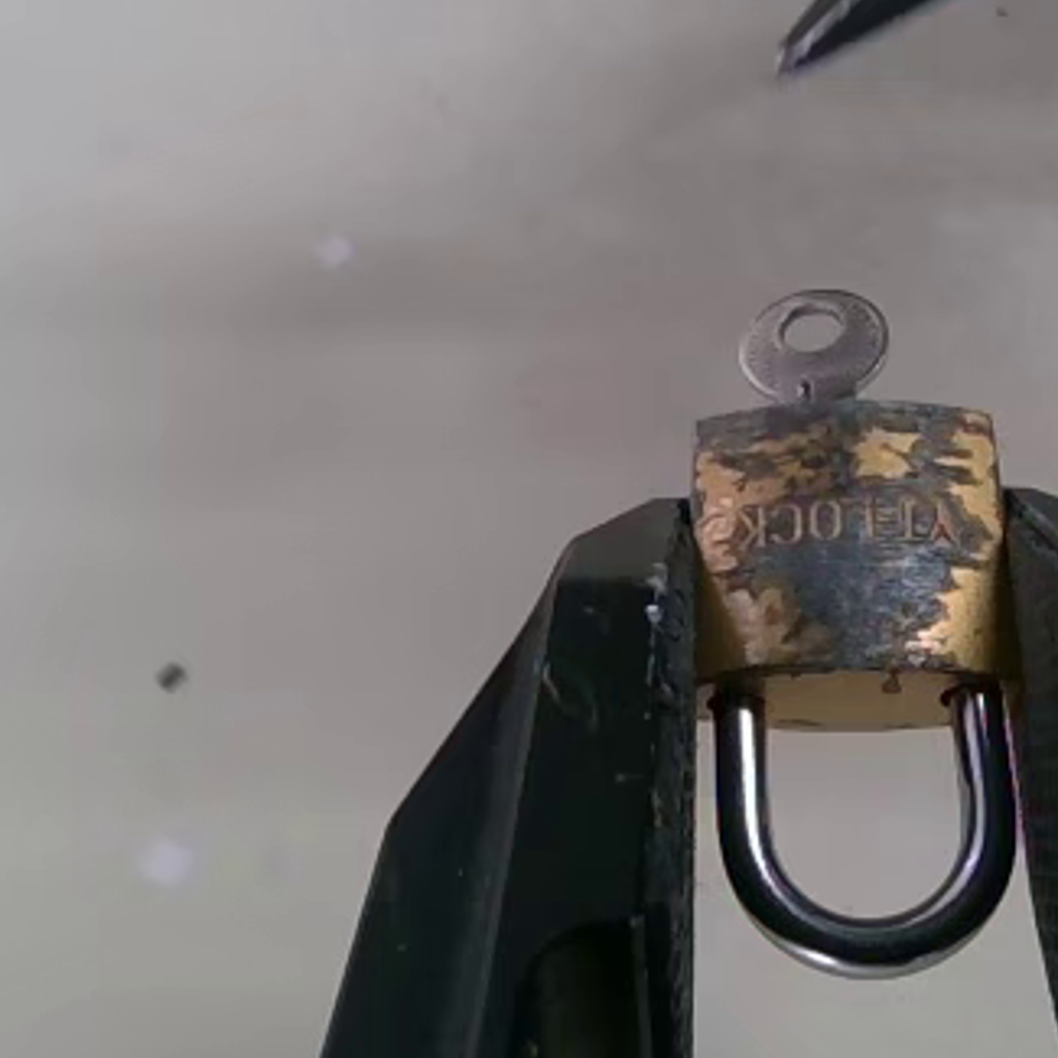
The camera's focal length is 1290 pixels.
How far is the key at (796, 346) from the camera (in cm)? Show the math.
Actual size ≈ 1.2 cm
Opposite edges: (740, 346), (887, 346)
Apparent size = 887 − 740 = 147 px
Distance from the camera = focal length × actual size / apparent size = 1290 × 1.2 / 147 = 10.5 cm
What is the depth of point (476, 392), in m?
0.18
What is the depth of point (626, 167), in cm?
20.3
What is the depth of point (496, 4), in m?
0.23
